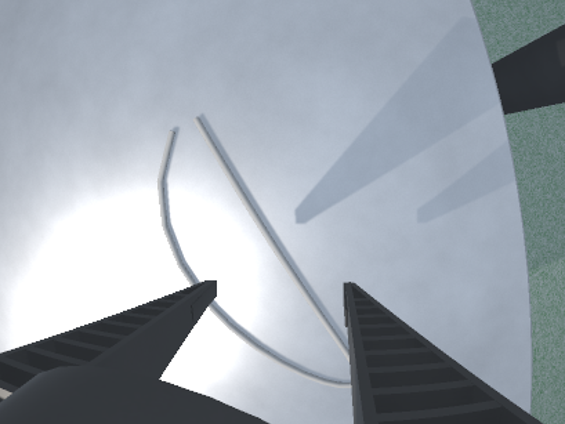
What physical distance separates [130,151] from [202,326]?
121mm

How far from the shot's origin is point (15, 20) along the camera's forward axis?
220mm

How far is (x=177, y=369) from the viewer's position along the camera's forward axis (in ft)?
0.789

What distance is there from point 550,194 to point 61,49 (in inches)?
50.53

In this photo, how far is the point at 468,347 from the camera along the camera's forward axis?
208mm

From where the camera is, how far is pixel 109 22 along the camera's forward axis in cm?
20.8

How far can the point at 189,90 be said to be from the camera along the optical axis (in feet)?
0.680

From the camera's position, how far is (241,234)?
21.6cm

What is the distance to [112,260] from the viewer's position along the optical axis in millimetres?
234

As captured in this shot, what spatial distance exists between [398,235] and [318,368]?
10.1cm

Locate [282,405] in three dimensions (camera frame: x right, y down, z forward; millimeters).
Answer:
(-3, 135, 233)

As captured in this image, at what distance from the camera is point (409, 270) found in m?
0.205

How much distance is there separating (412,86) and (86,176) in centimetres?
21.6

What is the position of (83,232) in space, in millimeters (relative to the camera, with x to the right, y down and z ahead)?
(-141, 16, 234)

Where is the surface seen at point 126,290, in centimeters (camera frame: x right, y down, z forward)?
(-10.9, 5.5, 23.6)

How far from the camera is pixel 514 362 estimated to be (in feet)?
0.672
